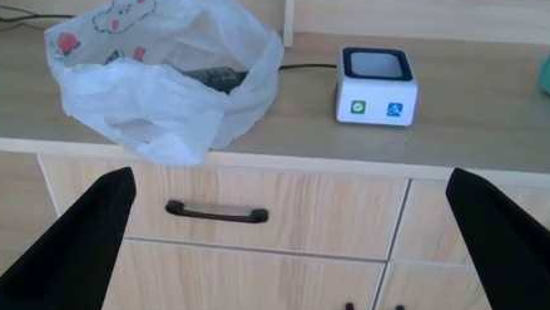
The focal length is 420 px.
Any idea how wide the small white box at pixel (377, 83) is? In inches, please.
3.7 in
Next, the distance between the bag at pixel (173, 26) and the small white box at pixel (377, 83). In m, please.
0.324 m
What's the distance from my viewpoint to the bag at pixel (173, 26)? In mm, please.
619 mm
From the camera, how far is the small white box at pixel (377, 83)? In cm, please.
49.0 cm
